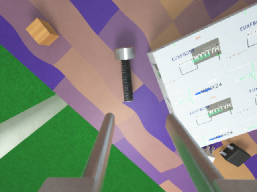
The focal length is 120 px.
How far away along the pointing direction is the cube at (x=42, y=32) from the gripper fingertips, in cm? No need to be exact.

Estimated 14 cm.

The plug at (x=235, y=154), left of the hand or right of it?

Easy: right.

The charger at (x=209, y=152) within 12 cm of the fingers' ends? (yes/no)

No.

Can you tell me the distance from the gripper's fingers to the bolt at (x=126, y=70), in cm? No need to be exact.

Estimated at 14 cm.

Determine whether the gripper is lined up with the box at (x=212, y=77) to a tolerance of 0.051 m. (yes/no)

No.

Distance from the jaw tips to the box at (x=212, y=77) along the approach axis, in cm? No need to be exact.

10 cm along the approach axis.

